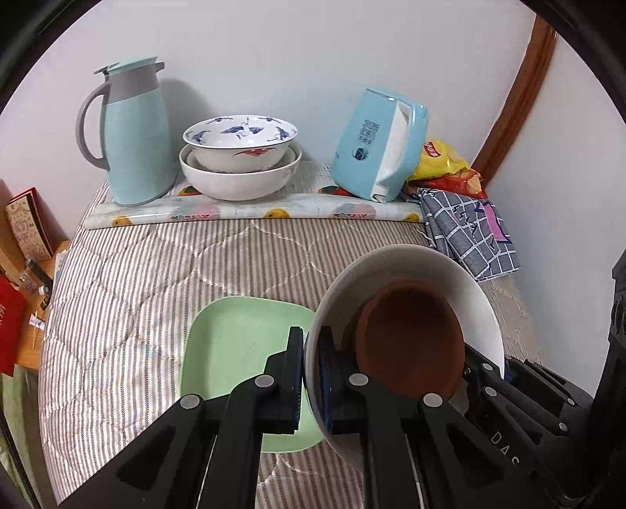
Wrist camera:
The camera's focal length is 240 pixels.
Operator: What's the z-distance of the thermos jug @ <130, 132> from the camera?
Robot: 22.7 cm.
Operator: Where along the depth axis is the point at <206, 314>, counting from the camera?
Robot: 21.1 cm.
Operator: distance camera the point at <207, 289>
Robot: 27.1 cm.
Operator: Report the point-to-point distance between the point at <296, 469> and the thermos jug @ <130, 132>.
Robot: 46.0 cm.
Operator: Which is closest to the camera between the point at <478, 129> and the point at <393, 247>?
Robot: The point at <393, 247>.
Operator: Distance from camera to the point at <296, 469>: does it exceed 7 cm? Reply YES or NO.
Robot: YES.
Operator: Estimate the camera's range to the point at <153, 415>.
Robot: 17.3 cm.
